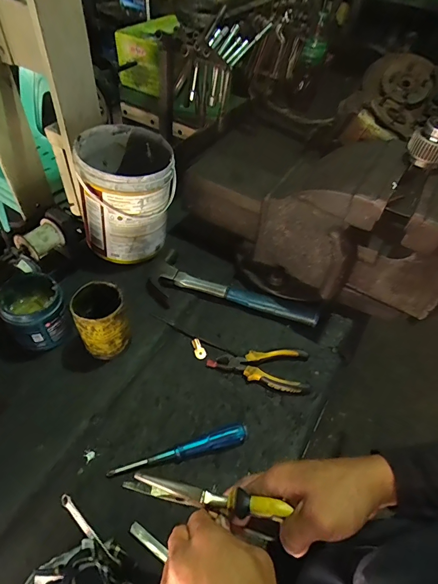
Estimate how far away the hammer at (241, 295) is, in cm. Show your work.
Edge pixels: (159, 263), (313, 327)
Real size parallel to the image plane ≈ 31.2 cm
Size in the image = sqrt((313 - 159)^2 + (327 - 263)^2) = 167 px
Focal length ≈ 360 px
Depth = focal length * real size / size in the image = 360 * 31.2 / 167 = 67.3 cm
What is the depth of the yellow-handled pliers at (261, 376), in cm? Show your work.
Edge pixels: (207, 359), (307, 359)
Real size parallel to the image plane ≈ 16.9 cm
Size in the image = 307 - 207 = 100 px
Depth = focal length * real size / size in the image = 360 * 16.9 / 100 = 60.8 cm
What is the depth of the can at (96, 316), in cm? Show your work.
Edge pixels: (101, 281), (101, 360)
Real size parallel to the image plane ≈ 12.8 cm
Size in the image = 360 - 281 = 79 px
Depth = focal length * real size / size in the image = 360 * 12.8 / 79 = 58.3 cm
